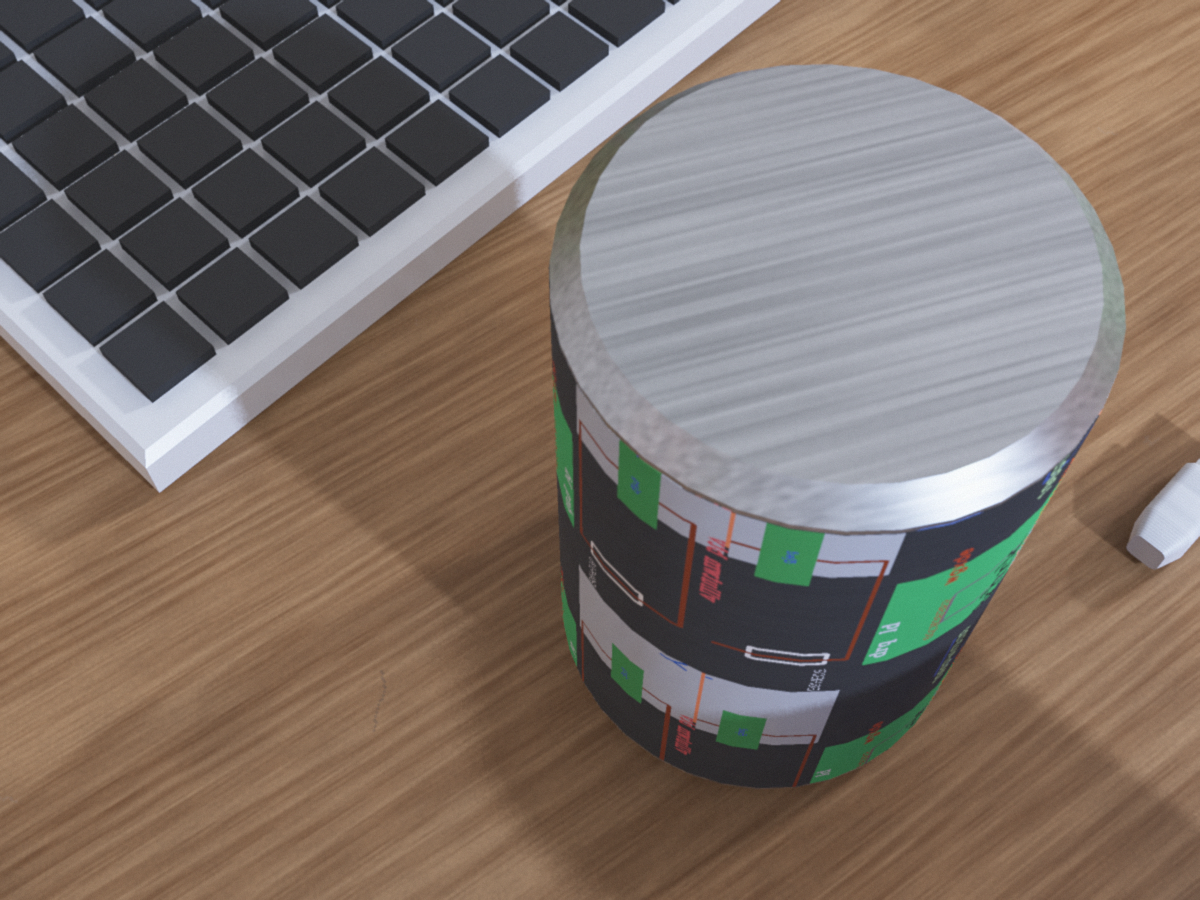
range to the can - 6.8 inches.
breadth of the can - 2.9 inches.
